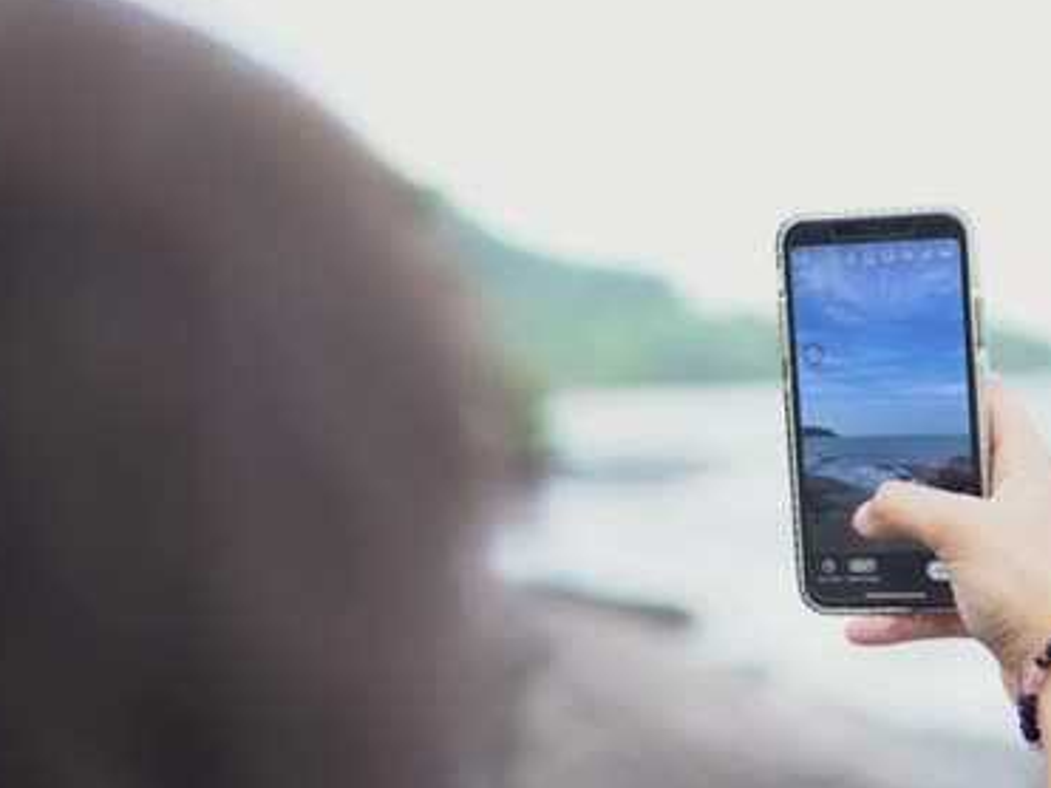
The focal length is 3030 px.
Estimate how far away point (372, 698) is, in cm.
64.1
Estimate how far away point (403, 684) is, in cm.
64.4
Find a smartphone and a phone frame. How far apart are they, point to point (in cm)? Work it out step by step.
Smartphone: at (879, 395), depth ≈ 115.8 cm
Phone frame: at (788, 361), depth ≈ 117.7 cm
Offset across the image ≈ 3.7 cm
Depth offset = 117.7 − 115.8 = 1.9 cm
Straight-line distance = √(offset across the image² + depth offset²) = √(3.7² + 1.9²) = 4.2 cm
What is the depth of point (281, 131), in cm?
64.8
